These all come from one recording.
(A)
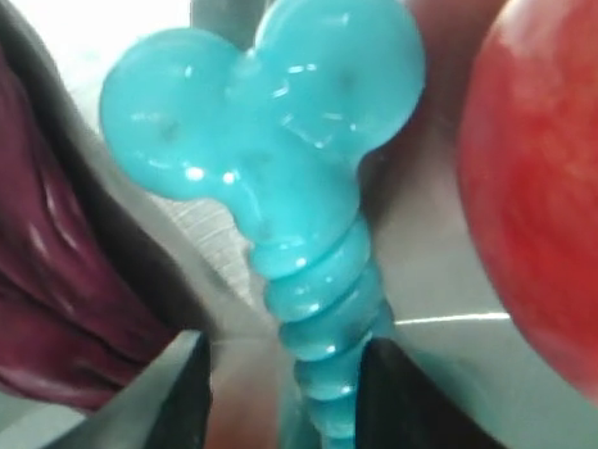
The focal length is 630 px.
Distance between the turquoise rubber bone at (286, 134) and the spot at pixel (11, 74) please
About 5.9 cm apart.

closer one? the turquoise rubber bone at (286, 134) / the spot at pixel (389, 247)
The turquoise rubber bone at (286, 134).

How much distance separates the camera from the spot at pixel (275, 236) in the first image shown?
11.6 cm from the camera.

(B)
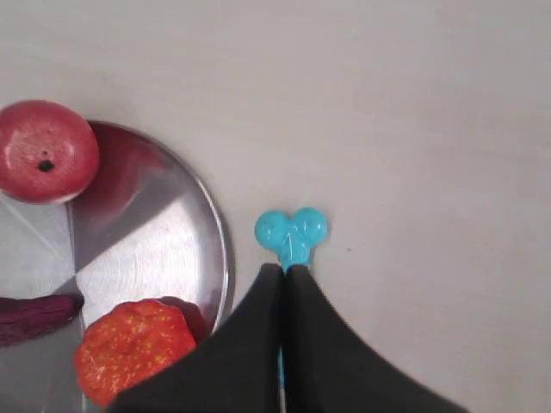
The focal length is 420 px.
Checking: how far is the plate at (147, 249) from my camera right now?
It's 36.8 cm away.

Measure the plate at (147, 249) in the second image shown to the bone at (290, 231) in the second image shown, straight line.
My estimate is 12.6 cm.

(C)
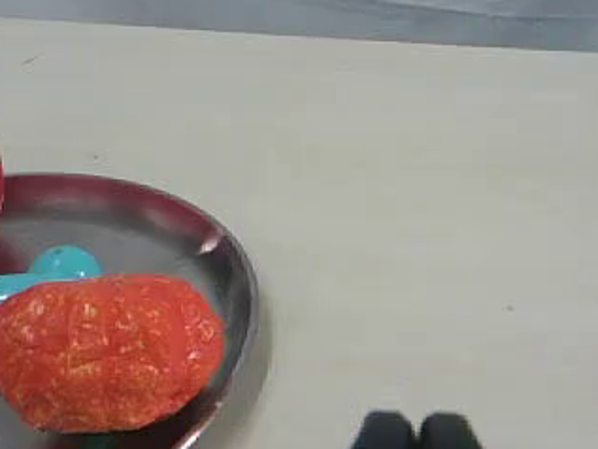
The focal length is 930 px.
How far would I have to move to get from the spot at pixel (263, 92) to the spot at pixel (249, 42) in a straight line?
They're about 8.7 cm apart.

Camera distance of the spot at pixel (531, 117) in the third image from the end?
The camera is 8.6 cm from the spot at pixel (531, 117) in the third image from the end.

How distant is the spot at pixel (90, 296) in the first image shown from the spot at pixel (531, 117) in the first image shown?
That's roughly 9.1 cm.

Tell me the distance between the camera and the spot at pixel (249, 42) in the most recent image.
It's 70.4 cm away.

